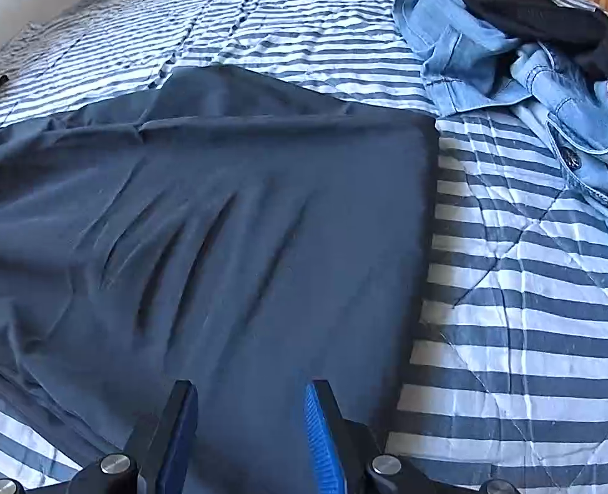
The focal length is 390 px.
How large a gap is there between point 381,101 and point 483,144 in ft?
0.265

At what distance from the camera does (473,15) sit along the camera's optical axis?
0.963ft

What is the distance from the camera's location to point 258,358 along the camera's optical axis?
0.156 meters

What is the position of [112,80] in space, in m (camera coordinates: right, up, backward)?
(-0.204, 0.193, -0.362)

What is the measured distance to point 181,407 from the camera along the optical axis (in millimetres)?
91

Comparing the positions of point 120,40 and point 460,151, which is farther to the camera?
point 120,40

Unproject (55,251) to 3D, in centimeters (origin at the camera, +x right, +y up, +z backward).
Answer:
(-14.7, 0.0, -19.5)

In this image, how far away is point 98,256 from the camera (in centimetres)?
19.3

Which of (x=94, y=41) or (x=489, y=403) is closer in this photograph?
(x=489, y=403)

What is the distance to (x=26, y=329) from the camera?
169mm

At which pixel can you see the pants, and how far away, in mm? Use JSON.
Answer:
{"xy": [217, 247], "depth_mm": 191}

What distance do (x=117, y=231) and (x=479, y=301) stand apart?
19.7cm

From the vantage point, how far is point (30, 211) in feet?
0.721

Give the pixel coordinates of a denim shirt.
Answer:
(560, 108)

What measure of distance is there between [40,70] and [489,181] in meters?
0.631

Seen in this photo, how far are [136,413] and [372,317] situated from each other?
0.361ft

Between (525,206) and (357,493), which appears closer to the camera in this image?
(357,493)

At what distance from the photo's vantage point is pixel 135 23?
0.492 m

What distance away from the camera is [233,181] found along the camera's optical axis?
0.215m
